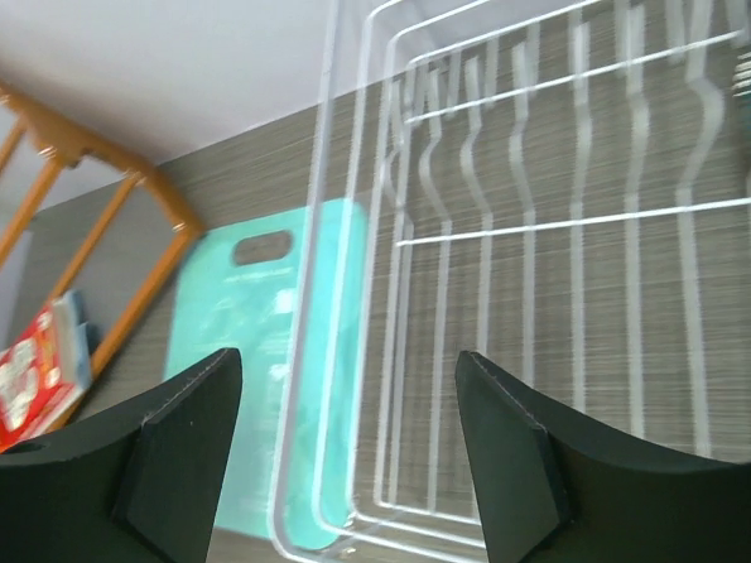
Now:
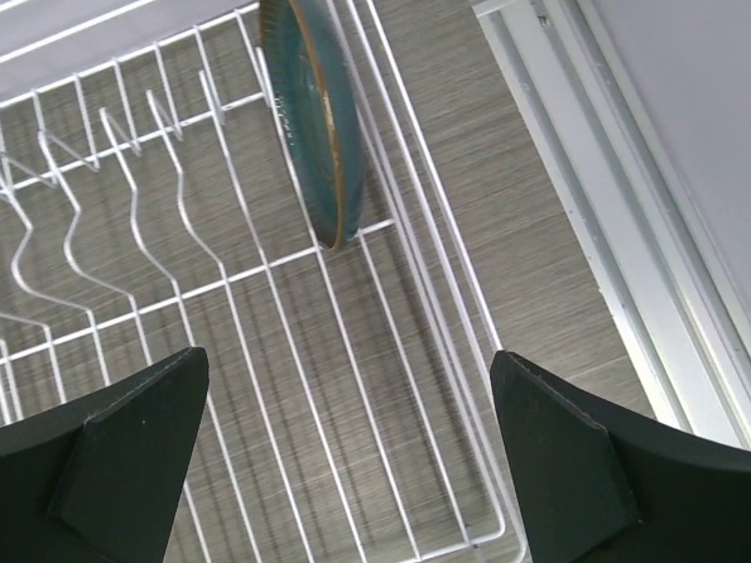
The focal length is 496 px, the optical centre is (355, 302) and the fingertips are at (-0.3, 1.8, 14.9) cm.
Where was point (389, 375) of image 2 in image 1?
out of view
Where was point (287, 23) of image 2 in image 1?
out of view
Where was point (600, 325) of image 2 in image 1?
out of view
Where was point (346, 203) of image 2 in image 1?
out of view
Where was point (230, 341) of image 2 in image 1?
[607, 280]
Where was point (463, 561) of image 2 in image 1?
out of view
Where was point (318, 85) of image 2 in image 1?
out of view
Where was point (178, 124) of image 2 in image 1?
[630, 61]
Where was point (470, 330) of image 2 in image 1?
out of view
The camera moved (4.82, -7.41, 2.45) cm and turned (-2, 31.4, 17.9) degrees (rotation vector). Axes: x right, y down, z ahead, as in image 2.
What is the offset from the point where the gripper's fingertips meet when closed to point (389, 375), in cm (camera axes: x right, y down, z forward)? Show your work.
In image 1: out of view, so can't triangulate
Depth by eye ≈ 31.2 cm
Right of the camera = (x - centre x) * depth / focal length = (389 - 355) * 31.2 / 496 = 2.1 cm
Down from the camera = (y - centre y) * depth / focal length = (375 - 302) * 31.2 / 496 = 4.6 cm
Offset = (right, down, depth) - fingertips = (2.1, 4.6, 31.2) - (-0.3, 1.8, 14.9) = (2.4, 2.8, 16.3) cm
Would the fingertips close on that exact spot? no
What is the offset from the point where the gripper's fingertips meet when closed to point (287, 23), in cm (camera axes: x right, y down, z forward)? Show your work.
In image 1: out of view, so can't triangulate
Depth by eye ≈ 26.3 cm
Right of the camera ≈ -3.7 cm
Down from the camera ≈ -15.0 cm
Offset = (right, down, depth) - fingertips = (-3.7, -15.0, 26.3) - (-0.3, 1.8, 14.9) = (-3.4, -16.8, 11.4) cm
Would the fingertips close on that exact spot? no
